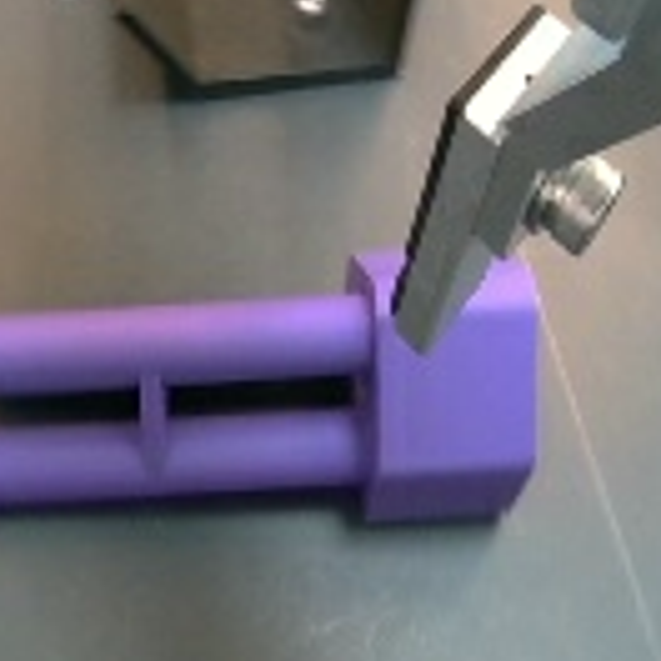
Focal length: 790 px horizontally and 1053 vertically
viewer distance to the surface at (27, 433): 20.5 centimeters
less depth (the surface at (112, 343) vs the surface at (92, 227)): the surface at (112, 343)
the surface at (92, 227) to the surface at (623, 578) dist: 17.6 centimeters
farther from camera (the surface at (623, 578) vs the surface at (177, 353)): the surface at (623, 578)
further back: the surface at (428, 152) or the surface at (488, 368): the surface at (428, 152)
